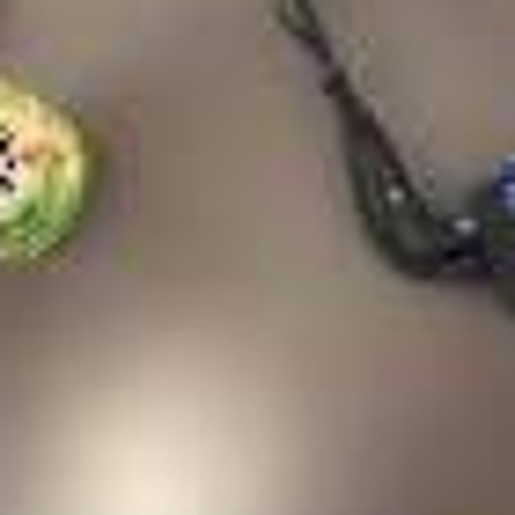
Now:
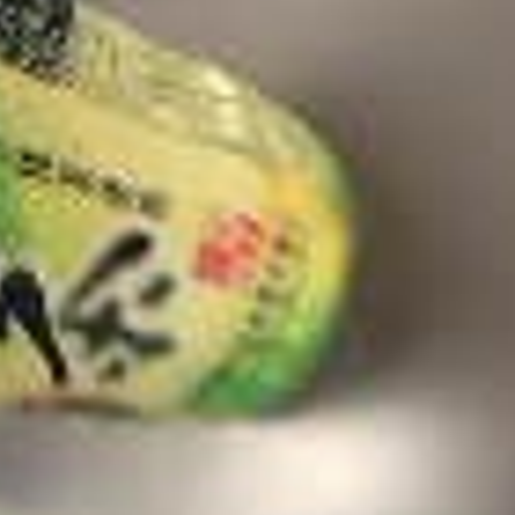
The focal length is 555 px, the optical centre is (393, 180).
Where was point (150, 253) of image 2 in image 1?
[8, 148]
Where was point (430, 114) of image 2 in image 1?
[123, 117]
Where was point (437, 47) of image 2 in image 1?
[126, 90]
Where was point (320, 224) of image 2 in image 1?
[70, 153]
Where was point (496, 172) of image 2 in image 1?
[145, 134]
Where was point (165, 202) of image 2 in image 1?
[22, 141]
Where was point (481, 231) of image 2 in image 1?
[139, 156]
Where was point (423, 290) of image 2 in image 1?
[119, 182]
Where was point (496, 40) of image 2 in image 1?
[148, 85]
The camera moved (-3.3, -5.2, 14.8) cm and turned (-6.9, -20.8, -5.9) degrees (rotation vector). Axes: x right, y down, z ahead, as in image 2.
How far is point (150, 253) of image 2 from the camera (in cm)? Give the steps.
Same point in image 1: (8, 148)
Lens distortion: too large to triangulate
Depth by eye ≈ 6.6 cm
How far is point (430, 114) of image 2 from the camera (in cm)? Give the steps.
Same point in image 1: (123, 117)
Lens distortion: too large to triangulate
Depth by eye ≈ 10.1 cm
